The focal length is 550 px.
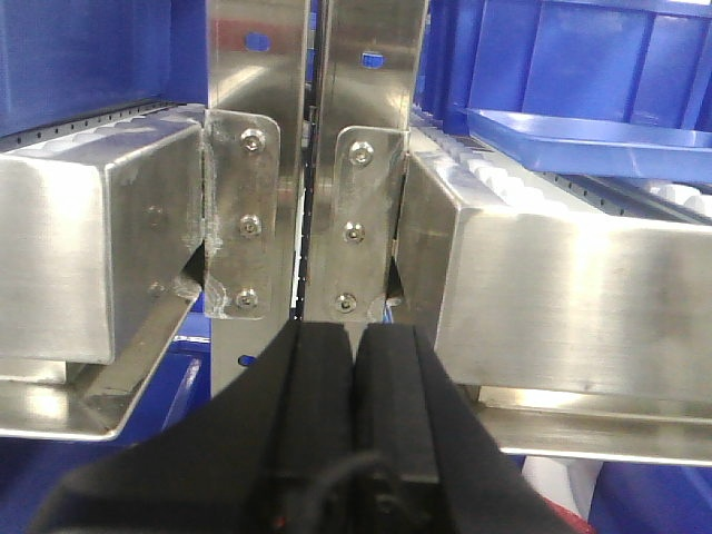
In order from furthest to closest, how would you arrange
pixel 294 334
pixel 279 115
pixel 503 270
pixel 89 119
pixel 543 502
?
pixel 89 119 → pixel 279 115 → pixel 503 270 → pixel 294 334 → pixel 543 502

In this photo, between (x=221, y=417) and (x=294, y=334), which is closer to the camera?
(x=221, y=417)

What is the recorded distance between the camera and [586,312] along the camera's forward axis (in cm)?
19.3

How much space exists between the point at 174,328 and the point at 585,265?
21.8cm

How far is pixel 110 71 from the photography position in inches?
20.78

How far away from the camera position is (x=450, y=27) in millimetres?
666

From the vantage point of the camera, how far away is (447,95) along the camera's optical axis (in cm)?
63.9

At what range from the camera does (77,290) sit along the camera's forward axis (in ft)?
0.594

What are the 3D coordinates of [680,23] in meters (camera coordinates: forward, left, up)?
(0.659, -0.403, 0.262)

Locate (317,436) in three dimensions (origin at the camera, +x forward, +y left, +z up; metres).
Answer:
(0.077, 0.004, -0.027)

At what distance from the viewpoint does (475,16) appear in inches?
24.73

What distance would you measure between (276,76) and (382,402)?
21.4 cm

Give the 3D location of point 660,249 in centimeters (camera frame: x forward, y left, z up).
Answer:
(18.8, -10.8, -0.2)

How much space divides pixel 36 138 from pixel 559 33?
56.0 centimetres

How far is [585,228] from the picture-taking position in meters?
0.186

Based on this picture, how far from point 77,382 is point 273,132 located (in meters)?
0.144

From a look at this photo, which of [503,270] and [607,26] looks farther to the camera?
[607,26]

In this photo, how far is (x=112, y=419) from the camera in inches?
8.95

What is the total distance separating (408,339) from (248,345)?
26.6 centimetres

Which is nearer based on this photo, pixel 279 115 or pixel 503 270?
pixel 503 270

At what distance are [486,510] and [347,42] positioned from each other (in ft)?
0.838

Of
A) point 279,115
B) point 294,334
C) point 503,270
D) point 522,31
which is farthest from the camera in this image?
point 522,31

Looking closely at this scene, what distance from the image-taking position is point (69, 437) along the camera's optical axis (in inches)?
8.53
